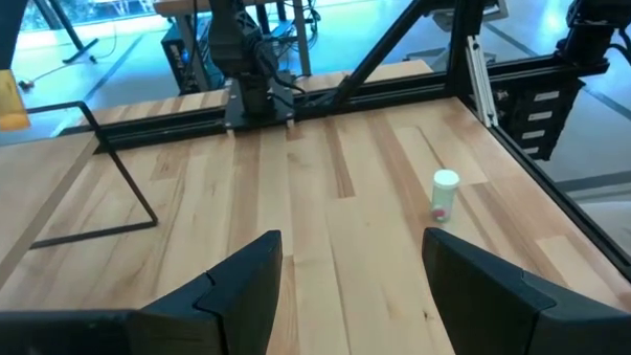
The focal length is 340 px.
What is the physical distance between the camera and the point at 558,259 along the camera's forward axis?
0.345 metres

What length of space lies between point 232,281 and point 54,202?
0.980ft

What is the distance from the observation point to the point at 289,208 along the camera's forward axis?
1.477 feet

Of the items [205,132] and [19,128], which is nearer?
[19,128]

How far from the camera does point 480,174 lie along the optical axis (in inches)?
18.09

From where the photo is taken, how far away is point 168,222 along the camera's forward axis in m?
0.457

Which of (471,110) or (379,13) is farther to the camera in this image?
(379,13)

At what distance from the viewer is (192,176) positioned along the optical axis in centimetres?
53.1

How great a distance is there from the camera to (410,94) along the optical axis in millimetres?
621

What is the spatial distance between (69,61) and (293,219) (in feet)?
13.673

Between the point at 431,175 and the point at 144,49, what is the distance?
390.6 centimetres

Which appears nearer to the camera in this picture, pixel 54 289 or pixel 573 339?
pixel 573 339

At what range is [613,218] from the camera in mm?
580

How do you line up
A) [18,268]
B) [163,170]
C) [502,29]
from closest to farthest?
[18,268], [163,170], [502,29]

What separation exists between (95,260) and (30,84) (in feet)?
12.281

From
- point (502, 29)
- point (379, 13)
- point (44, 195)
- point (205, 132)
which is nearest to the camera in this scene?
point (44, 195)

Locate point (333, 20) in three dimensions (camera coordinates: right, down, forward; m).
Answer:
(0.184, -1.613, 3.510)

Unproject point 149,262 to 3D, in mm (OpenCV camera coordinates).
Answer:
(-201, 102, 408)

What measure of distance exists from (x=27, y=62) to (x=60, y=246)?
433.2 cm

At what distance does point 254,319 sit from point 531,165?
495 millimetres

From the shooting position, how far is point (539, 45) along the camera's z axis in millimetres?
2698

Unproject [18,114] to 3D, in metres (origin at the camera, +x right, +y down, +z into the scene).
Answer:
(-0.258, -0.054, 0.297)

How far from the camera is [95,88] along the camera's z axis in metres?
2.929
